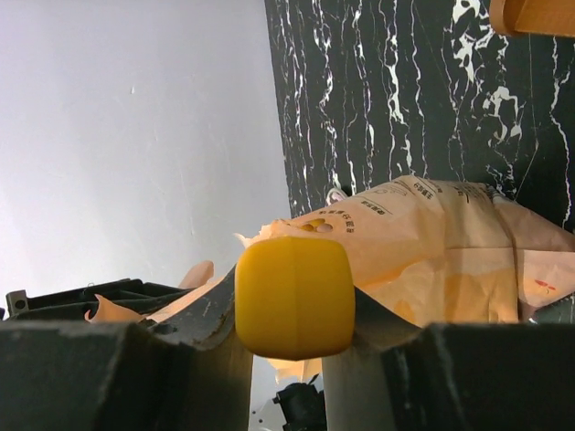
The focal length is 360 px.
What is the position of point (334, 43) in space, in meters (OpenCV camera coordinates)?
(0.064, -0.235, 0.486)

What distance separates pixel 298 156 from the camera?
694mm

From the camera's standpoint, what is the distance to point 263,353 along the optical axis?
0.253ft

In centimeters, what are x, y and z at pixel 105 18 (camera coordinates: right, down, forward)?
(-33.2, -36.0, 65.5)

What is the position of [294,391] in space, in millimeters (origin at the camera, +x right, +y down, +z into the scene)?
(12, 290, 585)

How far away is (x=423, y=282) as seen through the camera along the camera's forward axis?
0.22 meters

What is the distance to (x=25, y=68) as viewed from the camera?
63.2 cm

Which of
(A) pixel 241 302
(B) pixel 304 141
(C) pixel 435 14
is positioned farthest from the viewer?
(B) pixel 304 141

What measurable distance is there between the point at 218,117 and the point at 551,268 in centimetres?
65.9

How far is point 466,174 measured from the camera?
1.035ft

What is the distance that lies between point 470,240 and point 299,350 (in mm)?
199

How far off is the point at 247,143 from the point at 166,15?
28.6 cm

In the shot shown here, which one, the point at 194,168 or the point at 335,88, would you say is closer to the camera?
the point at 335,88

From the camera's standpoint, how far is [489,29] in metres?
0.27

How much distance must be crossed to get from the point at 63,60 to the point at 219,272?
0.51 metres

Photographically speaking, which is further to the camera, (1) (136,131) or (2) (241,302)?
(1) (136,131)

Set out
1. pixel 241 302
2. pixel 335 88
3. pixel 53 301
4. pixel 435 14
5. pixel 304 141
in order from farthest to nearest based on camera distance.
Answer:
pixel 304 141 → pixel 335 88 → pixel 435 14 → pixel 53 301 → pixel 241 302

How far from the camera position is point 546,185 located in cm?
24.9

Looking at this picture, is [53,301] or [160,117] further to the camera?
[160,117]

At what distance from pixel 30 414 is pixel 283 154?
29.66 inches

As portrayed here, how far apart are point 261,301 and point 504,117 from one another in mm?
275

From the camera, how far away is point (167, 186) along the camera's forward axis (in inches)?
29.55

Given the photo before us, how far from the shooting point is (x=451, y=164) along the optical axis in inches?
12.98
